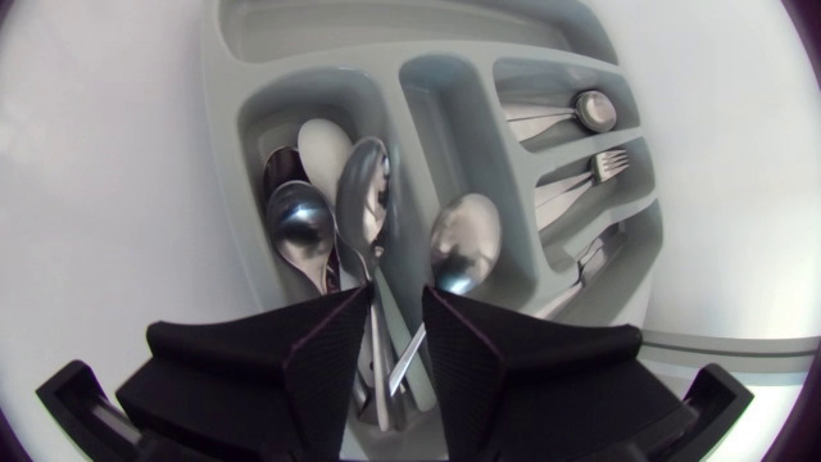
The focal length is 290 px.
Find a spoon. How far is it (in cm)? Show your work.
Pixel: (298, 216)
Opposite edges: (300, 181), (300, 271)
Size in the image = 271 - 181 = 90 px
Real size ≈ 3.4 cm
Depth = focal length * real size / size in the image = 290 * 3.4 / 90 = 11.0 cm
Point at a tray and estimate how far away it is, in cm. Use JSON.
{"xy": [403, 69], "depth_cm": 11.6}
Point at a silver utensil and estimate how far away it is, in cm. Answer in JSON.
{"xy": [531, 117], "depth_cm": 19.8}
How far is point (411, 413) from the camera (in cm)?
13.1
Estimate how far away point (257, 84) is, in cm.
9.2
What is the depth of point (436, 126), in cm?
14.8
